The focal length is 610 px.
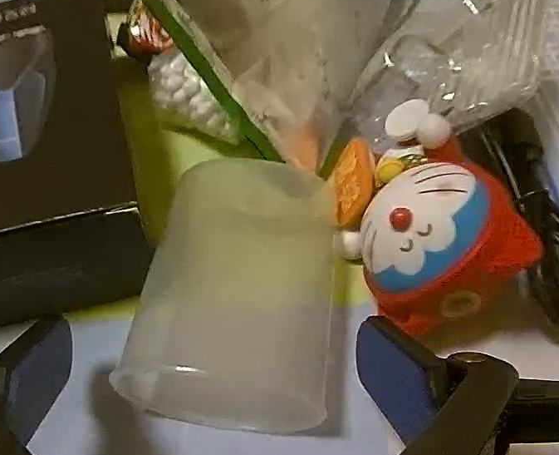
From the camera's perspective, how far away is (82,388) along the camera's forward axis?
17.5cm

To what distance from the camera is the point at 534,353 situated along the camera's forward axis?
17.9cm

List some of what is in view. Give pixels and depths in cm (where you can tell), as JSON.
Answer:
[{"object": "translucent plastic cup", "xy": [241, 310], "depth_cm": 15.0}, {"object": "silver foil bag", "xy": [299, 2], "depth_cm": 20.2}, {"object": "black cable", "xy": [556, 244]}, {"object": "red cartoon cat toy", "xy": [440, 244], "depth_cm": 15.4}, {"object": "clear plastic bag", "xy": [473, 36]}, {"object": "black shaver box", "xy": [17, 152], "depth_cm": 17.2}]

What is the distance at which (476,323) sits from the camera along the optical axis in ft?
0.61

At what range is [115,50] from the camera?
270mm

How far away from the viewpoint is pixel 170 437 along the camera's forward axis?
167mm

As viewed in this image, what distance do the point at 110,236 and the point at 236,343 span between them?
0.05 meters

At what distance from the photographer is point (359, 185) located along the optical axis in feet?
0.63

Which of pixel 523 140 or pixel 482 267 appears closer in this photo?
pixel 482 267

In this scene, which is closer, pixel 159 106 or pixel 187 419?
pixel 187 419

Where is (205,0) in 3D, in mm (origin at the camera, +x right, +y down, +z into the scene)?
(-23, -72, 187)

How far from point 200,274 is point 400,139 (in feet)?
0.26

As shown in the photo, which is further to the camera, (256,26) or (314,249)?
(256,26)

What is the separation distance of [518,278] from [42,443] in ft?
0.51

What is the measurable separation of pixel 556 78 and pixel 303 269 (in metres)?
0.17

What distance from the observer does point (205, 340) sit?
0.14m

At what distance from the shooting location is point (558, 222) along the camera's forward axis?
185mm

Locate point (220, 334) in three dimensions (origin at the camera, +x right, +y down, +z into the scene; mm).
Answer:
(-14, 26, 146)
